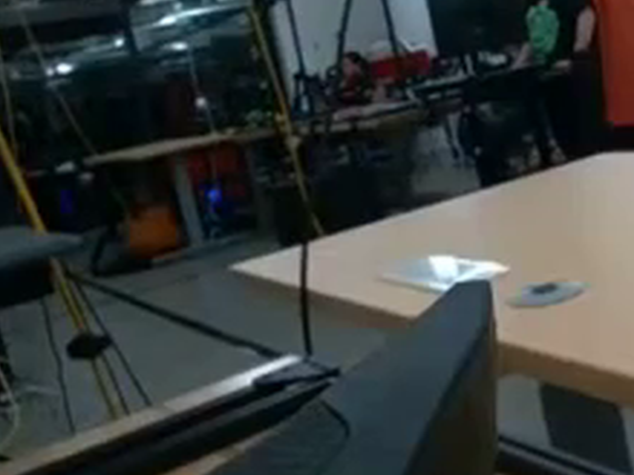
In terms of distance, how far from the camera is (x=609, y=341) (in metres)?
0.672

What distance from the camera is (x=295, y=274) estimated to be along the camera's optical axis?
1171mm

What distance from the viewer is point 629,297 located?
0.755 m

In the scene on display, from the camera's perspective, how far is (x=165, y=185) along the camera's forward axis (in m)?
4.488

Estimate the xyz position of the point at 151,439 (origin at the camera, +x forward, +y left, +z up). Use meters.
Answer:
(0.793, 0.123, -0.156)

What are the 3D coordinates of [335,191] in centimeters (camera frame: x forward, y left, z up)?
(379.1, -8.8, 18.6)

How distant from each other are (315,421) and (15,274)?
3.739ft

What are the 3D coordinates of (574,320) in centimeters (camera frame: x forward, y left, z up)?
(73.4, -20.7, -6.8)

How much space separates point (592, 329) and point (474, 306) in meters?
0.646

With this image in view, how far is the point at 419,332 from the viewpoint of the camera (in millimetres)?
91

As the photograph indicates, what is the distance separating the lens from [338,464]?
67 millimetres

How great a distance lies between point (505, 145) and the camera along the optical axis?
377.2cm

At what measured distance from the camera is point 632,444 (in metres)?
0.580

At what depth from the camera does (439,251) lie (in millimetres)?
1094
